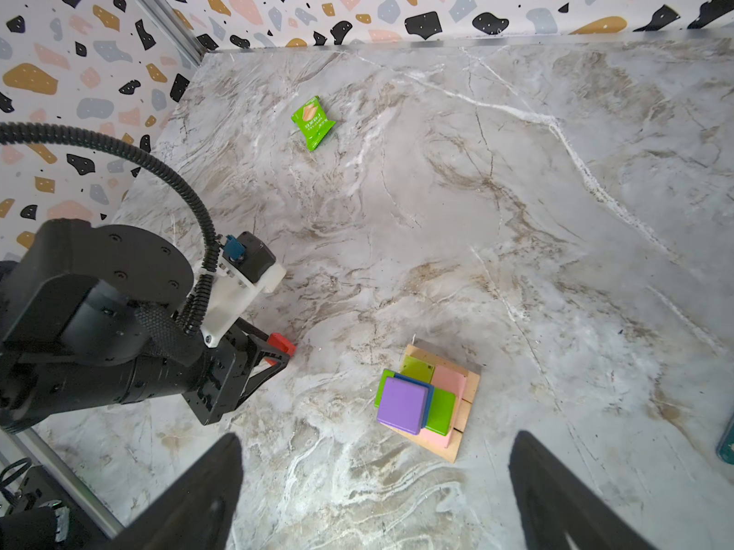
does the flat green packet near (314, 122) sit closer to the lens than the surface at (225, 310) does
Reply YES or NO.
NO

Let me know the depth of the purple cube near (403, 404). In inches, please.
8.4

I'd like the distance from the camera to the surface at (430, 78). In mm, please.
435

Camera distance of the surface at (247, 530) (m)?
0.330

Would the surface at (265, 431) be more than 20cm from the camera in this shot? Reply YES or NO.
YES

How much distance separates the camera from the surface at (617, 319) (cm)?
27.2

